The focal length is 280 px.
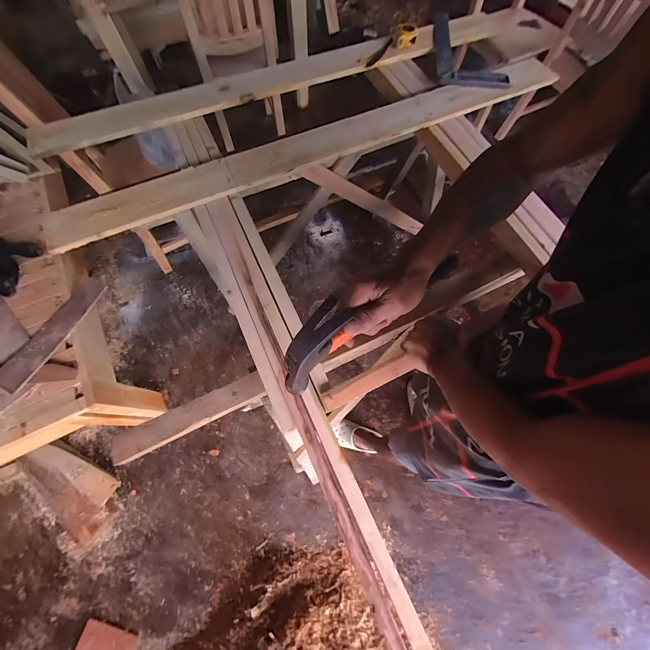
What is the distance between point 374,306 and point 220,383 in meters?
1.30

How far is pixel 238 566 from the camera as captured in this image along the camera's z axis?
1.09 m

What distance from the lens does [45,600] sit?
1.06 m

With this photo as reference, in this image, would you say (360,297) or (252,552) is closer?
(360,297)

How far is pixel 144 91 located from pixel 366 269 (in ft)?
4.09

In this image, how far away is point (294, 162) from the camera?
63.6 centimetres

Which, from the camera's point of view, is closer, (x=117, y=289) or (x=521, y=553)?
(x=521, y=553)

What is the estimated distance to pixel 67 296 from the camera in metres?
1.01

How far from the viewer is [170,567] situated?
3.575 feet

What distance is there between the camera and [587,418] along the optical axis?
22.0cm

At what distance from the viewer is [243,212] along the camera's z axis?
25.12 inches

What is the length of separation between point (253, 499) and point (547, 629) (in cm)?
122.2

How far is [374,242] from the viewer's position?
5.234ft

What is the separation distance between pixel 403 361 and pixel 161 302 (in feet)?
4.74

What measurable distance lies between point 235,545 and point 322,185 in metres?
1.38

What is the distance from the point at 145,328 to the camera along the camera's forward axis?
143.6 cm

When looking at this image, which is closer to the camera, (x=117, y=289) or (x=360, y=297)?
(x=360, y=297)

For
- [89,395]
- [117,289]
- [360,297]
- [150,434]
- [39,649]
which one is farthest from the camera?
[117,289]

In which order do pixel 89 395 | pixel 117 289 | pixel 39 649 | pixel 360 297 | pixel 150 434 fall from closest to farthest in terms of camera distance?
pixel 360 297 < pixel 150 434 < pixel 89 395 < pixel 39 649 < pixel 117 289

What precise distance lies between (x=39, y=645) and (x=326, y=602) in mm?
1052

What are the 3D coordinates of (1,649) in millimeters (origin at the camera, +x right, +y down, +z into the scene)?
(-1170, 1174, 1010)

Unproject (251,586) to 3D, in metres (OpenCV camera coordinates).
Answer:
(-0.274, 0.973, 1.040)

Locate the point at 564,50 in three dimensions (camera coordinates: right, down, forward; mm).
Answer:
(1166, -1333, 1359)
